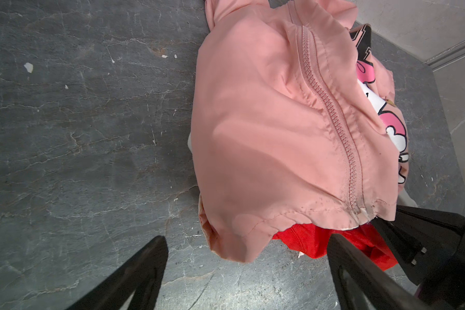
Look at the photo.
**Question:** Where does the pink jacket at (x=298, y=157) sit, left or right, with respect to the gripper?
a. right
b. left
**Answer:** a

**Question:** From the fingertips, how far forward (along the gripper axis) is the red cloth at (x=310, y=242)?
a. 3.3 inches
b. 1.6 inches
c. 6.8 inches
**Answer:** a

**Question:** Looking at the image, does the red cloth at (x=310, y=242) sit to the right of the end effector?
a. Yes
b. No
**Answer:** a

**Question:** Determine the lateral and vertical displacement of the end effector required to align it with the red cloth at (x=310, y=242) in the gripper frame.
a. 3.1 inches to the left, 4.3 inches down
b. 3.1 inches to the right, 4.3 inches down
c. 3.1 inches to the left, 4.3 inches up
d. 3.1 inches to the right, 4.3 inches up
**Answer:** b

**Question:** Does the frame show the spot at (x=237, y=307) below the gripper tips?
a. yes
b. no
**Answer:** a

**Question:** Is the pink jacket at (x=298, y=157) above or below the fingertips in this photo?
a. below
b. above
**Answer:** b

